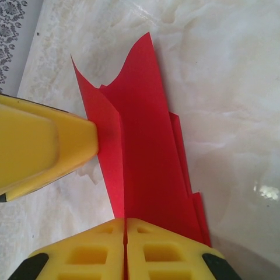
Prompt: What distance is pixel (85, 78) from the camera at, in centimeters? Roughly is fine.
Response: 21 cm

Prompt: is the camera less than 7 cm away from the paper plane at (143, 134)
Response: no

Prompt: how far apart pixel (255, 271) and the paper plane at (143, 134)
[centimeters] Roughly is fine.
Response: 7 cm

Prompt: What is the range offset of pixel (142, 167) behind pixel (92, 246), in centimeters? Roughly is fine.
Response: 4 cm

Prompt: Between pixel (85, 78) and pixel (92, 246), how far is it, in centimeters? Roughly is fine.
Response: 17 cm

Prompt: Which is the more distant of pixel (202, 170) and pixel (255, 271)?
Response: pixel (202, 170)

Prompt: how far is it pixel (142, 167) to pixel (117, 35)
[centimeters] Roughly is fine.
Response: 12 cm

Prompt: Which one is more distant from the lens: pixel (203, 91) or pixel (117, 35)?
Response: pixel (117, 35)

